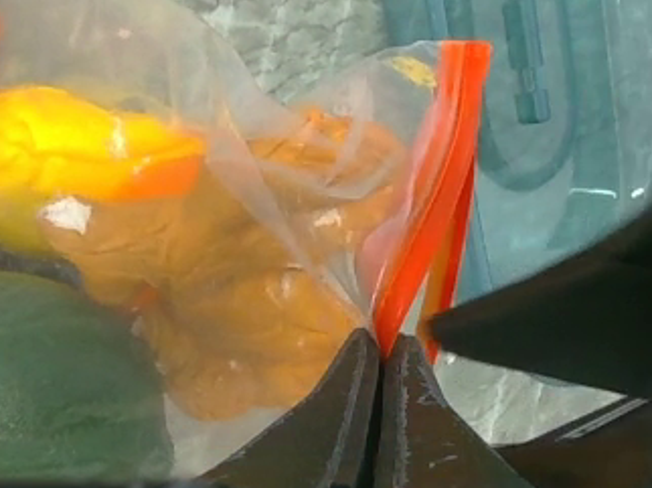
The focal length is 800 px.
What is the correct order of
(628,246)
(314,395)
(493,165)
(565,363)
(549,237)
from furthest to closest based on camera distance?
(549,237) → (493,165) → (565,363) → (628,246) → (314,395)

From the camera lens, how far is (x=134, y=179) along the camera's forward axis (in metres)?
0.252

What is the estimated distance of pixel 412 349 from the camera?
132mm

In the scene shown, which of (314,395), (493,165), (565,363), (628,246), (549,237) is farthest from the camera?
(549,237)

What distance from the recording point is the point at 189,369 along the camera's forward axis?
25.5 cm

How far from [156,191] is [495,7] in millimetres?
272

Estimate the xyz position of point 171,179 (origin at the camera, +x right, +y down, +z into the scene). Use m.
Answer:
(-0.047, -0.020, 0.251)

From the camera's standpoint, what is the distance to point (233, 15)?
1.199 ft

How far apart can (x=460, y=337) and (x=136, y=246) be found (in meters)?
0.104

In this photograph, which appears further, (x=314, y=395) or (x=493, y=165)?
(x=493, y=165)

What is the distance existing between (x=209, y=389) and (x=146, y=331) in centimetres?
2.9

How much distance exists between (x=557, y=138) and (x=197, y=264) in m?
0.310

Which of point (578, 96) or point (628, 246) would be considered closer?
point (628, 246)

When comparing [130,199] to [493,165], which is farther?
[493,165]

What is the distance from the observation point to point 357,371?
0.394 ft

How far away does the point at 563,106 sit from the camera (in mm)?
486

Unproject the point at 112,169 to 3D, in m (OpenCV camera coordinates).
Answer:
(-0.064, -0.023, 0.252)

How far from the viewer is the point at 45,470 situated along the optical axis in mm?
215

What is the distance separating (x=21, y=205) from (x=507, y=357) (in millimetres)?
158

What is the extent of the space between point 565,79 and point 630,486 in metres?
0.389

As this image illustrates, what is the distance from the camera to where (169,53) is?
350mm

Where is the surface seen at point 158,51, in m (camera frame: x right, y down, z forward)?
(-0.070, -0.082, 0.348)

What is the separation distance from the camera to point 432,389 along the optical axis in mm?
112
